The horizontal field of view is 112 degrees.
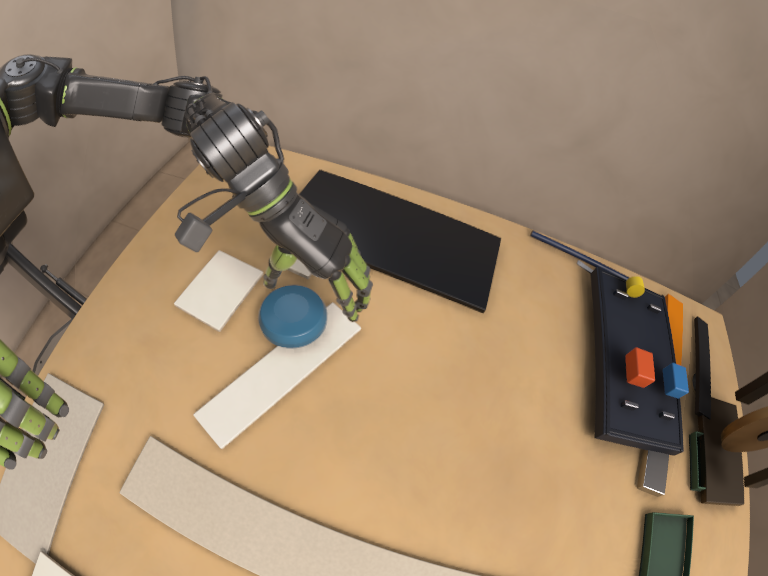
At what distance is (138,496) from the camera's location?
0.368 meters

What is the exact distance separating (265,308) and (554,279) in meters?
0.520

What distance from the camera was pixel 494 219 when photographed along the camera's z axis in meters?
0.767

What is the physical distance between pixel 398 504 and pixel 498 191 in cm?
163.7

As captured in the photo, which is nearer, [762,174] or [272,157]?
[272,157]

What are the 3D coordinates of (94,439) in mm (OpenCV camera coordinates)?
(-386, 202, 398)

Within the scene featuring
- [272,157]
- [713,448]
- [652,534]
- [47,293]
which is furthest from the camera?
[47,293]

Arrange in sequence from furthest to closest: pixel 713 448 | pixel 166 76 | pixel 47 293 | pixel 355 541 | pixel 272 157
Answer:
pixel 166 76 → pixel 47 293 → pixel 713 448 → pixel 355 541 → pixel 272 157

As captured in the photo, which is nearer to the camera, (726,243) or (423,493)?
(423,493)

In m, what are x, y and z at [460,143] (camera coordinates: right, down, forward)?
(0.343, -0.648, 1.661)

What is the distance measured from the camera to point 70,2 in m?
0.774

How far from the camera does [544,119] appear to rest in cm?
144.3

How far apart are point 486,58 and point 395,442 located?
1432 millimetres

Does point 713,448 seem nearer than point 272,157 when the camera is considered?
No

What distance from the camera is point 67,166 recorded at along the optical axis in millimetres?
1123

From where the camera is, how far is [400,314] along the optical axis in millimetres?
598

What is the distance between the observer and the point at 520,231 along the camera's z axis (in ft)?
2.499

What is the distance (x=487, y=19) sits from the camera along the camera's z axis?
47.01 inches

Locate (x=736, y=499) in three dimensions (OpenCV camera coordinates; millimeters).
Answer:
(663, 398, 449)

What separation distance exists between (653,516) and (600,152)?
4.892 ft

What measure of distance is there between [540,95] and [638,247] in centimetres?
98.5

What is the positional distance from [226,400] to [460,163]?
1.570 metres

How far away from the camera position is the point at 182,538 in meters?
0.359
